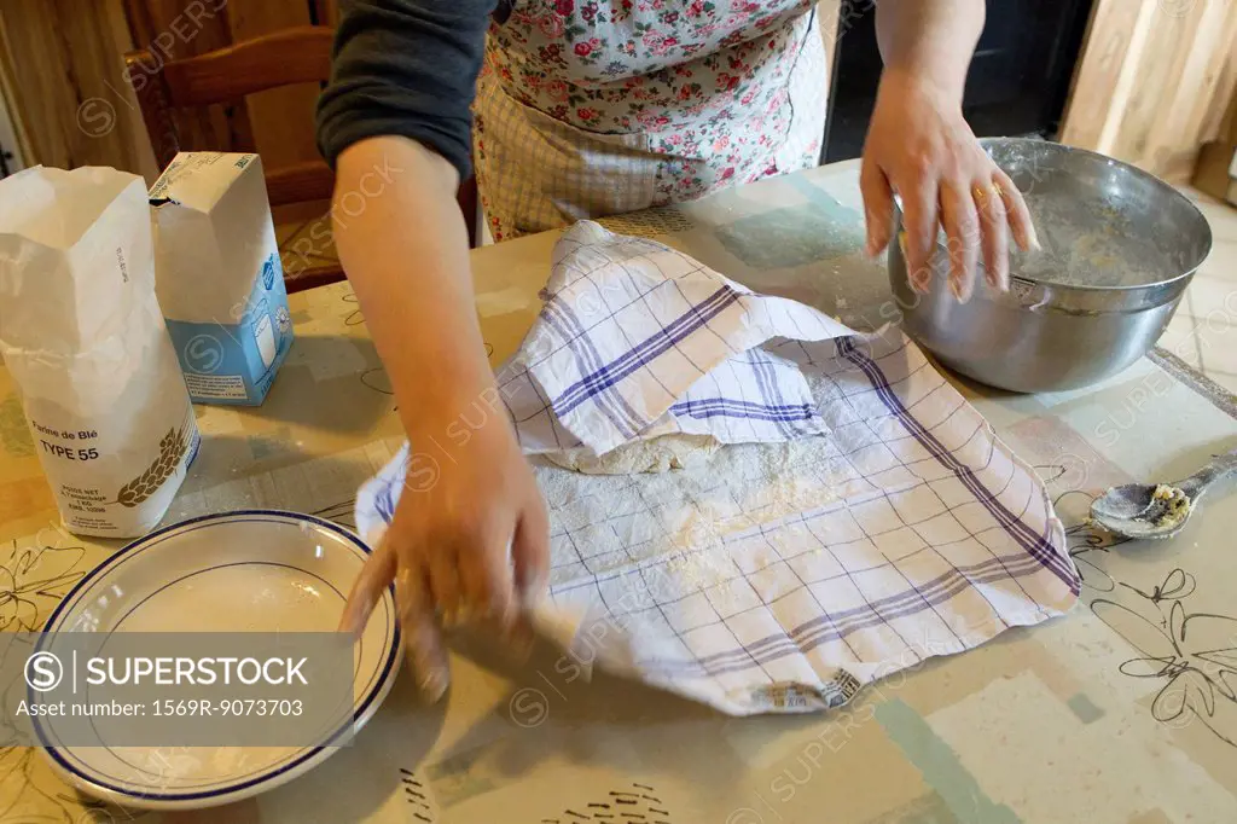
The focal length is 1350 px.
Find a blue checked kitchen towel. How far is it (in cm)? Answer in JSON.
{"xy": [777, 505], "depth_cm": 94.5}
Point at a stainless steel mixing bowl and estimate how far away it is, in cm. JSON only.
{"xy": [1044, 308], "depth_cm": 97.1}
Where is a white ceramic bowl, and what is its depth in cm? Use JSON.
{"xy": [224, 602], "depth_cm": 86.6}
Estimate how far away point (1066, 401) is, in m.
1.052
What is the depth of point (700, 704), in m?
0.821
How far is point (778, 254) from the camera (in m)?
1.204
